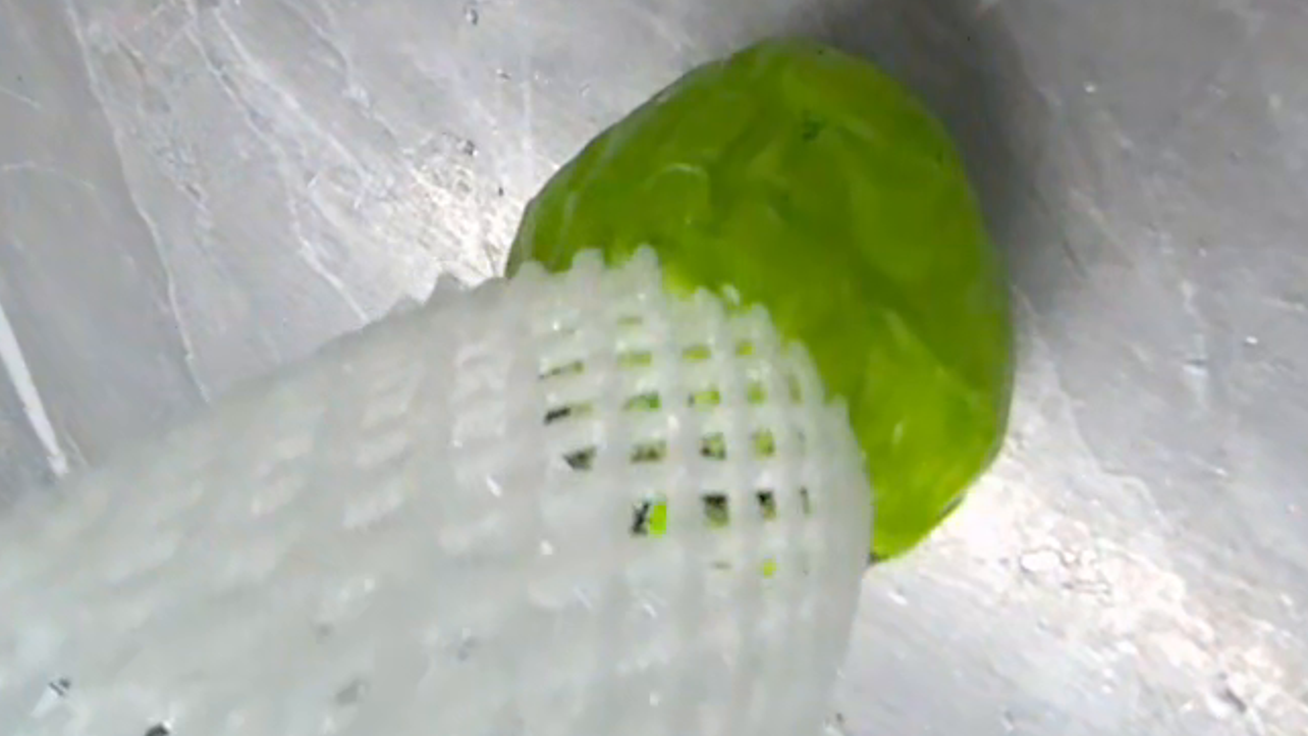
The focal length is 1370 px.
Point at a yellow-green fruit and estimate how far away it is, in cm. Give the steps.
Position in the image: (787, 182)
Endpoints: (630, 116), (1008, 414)
Apparent size = √((1008 - 630)² + (414 - 116)²) = 481 px
Actual size ≈ 6.4 cm
Depth = focal length × actual size / apparent size = 1370 × 6.4 / 481 = 18.2 cm
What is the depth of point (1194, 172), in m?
0.210
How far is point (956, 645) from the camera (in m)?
0.236
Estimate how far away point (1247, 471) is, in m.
0.214
